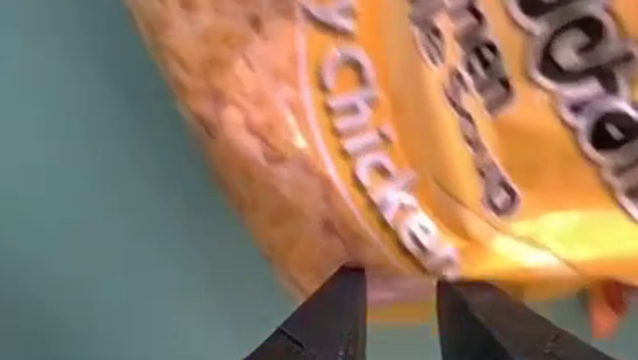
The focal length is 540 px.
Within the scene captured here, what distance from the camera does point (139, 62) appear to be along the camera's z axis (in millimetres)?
144

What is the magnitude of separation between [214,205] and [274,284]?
30 millimetres

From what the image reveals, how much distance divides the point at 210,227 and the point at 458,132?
8.7cm

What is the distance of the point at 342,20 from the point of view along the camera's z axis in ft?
0.317

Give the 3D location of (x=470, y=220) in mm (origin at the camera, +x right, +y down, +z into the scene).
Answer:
(27, 7, 95)

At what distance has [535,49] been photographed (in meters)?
0.092

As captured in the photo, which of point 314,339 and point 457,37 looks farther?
point 457,37

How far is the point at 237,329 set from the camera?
168mm

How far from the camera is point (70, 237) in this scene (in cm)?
16.1

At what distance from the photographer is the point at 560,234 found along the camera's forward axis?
9.4 cm

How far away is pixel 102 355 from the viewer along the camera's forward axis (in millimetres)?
174

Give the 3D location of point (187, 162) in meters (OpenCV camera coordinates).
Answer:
(-0.035, -0.005, 0.152)

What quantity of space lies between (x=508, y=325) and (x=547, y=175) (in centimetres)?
3.3

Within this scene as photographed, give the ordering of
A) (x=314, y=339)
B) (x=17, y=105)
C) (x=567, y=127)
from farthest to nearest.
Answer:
(x=17, y=105)
(x=567, y=127)
(x=314, y=339)

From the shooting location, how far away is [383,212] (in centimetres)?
9.8

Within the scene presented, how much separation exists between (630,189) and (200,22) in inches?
3.23

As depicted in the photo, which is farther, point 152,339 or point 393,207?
point 152,339

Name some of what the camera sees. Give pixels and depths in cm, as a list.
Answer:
- yellow Creamy Chicken packet (498, 87): 9.3 cm
